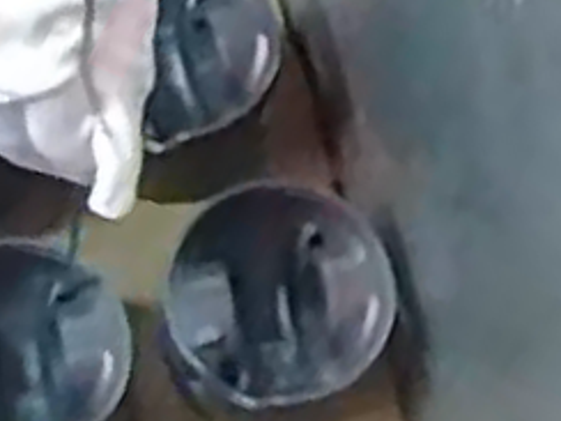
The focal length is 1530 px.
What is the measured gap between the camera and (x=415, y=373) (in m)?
0.634

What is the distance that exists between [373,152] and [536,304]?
0.155 m

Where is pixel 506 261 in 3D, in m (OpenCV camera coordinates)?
(0.074, 0.017, 0.518)

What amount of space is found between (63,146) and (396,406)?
0.261 metres

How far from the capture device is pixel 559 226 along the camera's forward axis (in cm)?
47.1

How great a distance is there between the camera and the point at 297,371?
0.627 m

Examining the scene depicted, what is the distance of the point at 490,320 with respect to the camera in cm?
54.9

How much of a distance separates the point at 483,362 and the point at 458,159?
0.252ft

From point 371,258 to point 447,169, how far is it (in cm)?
6.4

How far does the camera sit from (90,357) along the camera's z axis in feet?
1.938

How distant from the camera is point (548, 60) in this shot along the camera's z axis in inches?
17.96

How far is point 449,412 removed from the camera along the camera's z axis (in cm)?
61.2

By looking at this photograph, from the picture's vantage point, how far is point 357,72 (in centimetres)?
64.0

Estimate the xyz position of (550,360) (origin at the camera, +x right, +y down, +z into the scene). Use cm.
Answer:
(8.5, 4.8, 50.1)

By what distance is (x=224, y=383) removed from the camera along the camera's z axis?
0.590 meters

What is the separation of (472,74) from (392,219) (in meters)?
0.125

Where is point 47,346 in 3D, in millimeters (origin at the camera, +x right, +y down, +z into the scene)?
(-96, 56, 624)
